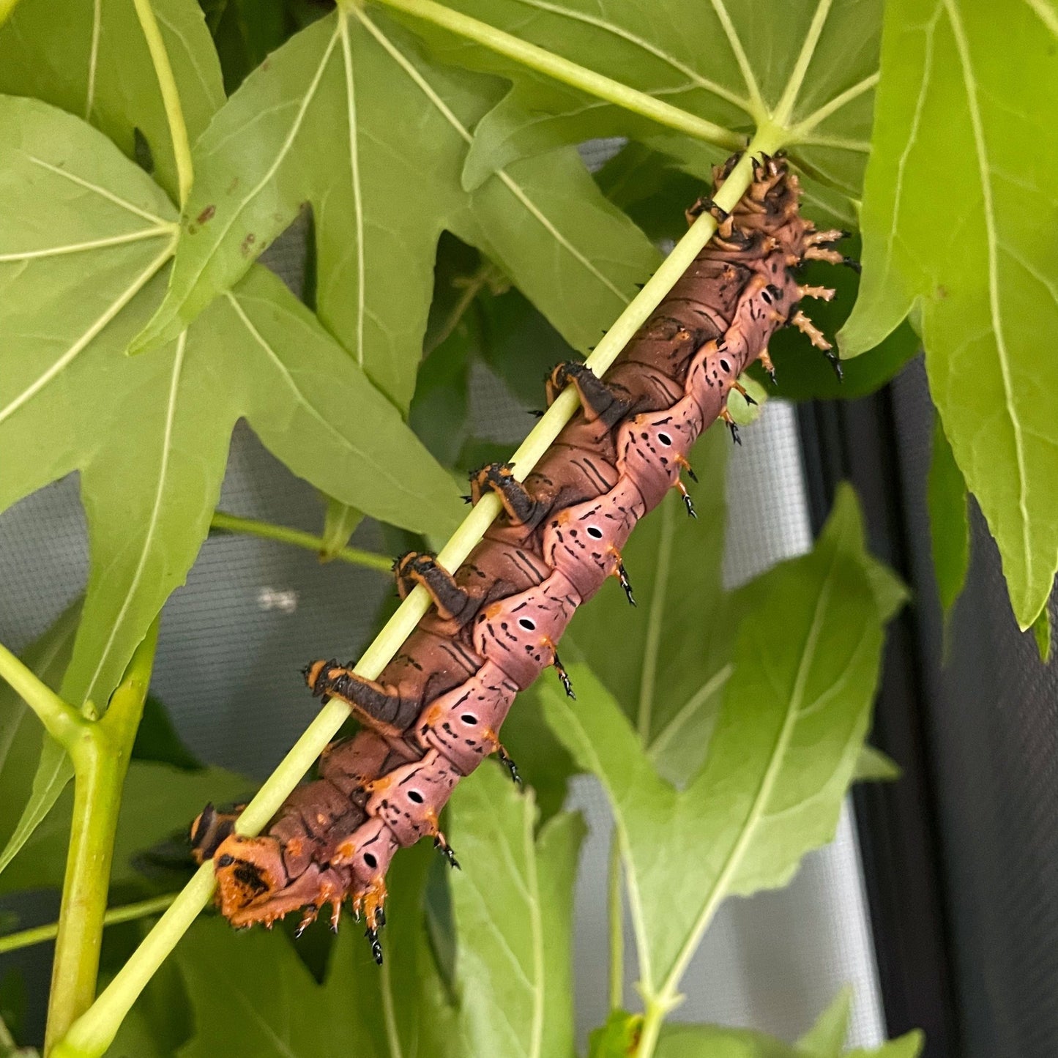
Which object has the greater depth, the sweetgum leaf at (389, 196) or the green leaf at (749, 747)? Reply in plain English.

As for the sweetgum leaf at (389, 196) and the green leaf at (749, 747), the farther away is the green leaf.

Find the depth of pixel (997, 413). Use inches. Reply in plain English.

Along the camera's viewing axis, pixel (997, 413) is 4.1 inches out.

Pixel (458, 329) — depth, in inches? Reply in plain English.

From the lens, pixel (458, 329) is about 6.7 inches away.

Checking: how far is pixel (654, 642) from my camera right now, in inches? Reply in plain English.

The camera is separated from pixel (654, 642) by 7.7 inches.

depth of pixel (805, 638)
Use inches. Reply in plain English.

From the viewpoint of this photo, pixel (805, 638) is 6.5 inches away.

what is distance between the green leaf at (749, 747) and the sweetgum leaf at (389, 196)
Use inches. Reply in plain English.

The estimated distance from the sweetgum leaf at (389, 196) to the green leaf at (749, 747) is 3.4 inches.

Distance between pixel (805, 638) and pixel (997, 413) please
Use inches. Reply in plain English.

From pixel (805, 638) to pixel (997, 413) it is 2.6 inches.

